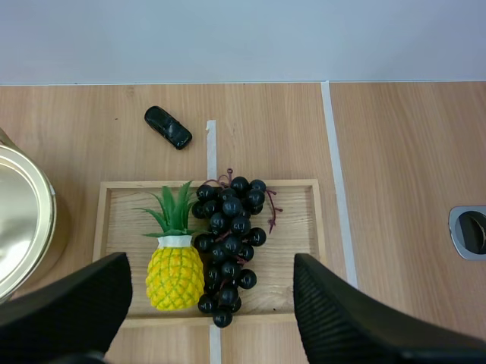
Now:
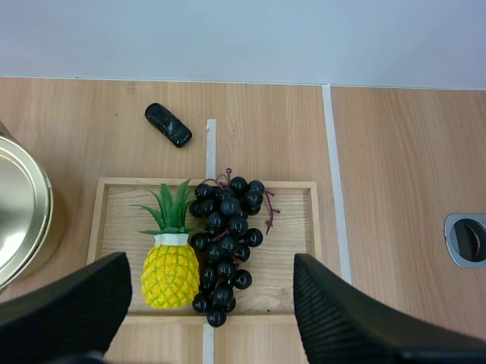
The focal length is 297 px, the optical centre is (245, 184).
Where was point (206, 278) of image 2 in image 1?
[210, 279]
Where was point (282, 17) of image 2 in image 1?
[277, 15]
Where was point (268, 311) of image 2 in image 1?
[274, 310]
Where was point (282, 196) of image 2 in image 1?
[284, 195]
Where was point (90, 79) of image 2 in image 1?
[89, 84]
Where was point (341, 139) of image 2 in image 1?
[341, 135]
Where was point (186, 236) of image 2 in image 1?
[189, 237]
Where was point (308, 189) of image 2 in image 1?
[310, 186]
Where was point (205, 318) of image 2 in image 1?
[211, 318]
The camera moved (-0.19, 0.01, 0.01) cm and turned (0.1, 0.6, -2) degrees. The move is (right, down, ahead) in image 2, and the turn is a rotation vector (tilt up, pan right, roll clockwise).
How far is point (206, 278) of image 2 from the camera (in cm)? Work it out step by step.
Match in image 1: (210, 279)
Lens distortion: small
Corrected for the turn = (210, 279) rotated by (-0.1, -0.6, 2) degrees = (204, 278)
Disparity in x = 204 − 206 = -2 px, too small to triangulate
Estimated depth ≈ 31.1 cm
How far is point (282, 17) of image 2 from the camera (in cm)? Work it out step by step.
Match in image 1: (277, 15)
Lens distortion: small
Corrected for the turn = (277, 15) rotated by (-0.1, -0.6, 2) degrees = (280, 17)
Disparity in x = 280 − 282 = -2 px, too small to triangulate
Estimated depth ≈ 31.1 cm
